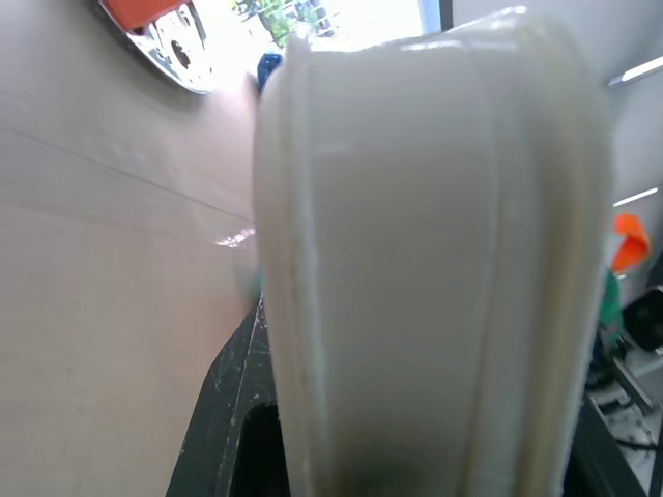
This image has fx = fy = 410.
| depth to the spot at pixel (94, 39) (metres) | 0.277 |
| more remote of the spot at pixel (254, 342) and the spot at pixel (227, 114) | spot at pixel (227, 114) |
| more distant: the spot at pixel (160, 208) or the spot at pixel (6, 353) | spot at pixel (160, 208) |
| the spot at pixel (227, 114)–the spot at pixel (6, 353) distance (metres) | 0.353 |
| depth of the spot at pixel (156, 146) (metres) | 0.298 |
